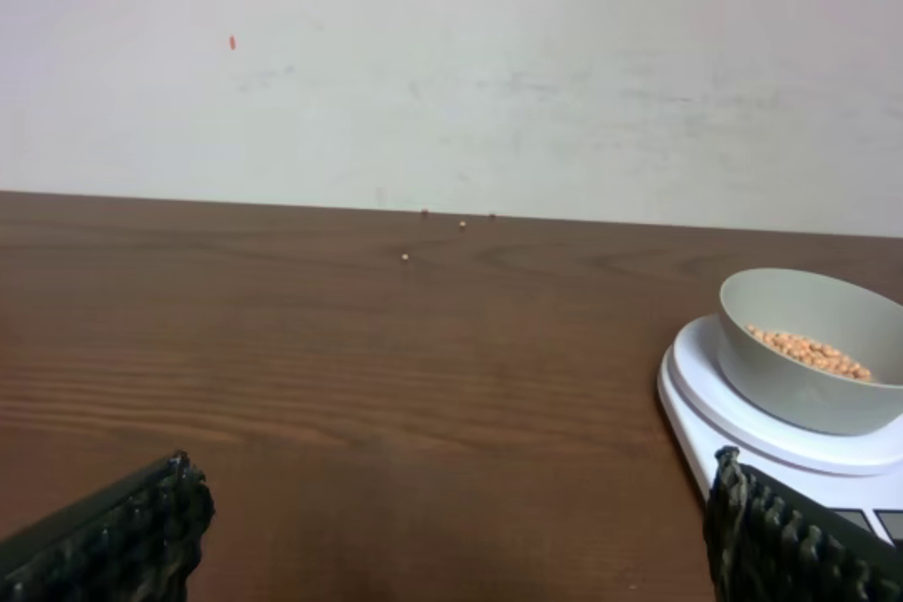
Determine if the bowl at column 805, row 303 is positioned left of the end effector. No.
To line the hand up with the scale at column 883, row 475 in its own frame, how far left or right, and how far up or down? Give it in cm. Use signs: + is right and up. (+22.9, -14.1)
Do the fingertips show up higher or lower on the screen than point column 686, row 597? Higher.
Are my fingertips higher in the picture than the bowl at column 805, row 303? No.
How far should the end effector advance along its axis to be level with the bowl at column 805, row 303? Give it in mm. 248
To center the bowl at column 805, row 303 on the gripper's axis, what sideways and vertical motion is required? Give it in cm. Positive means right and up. (+22.5, -8.5)
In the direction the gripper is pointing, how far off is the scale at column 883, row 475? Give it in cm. 15.0
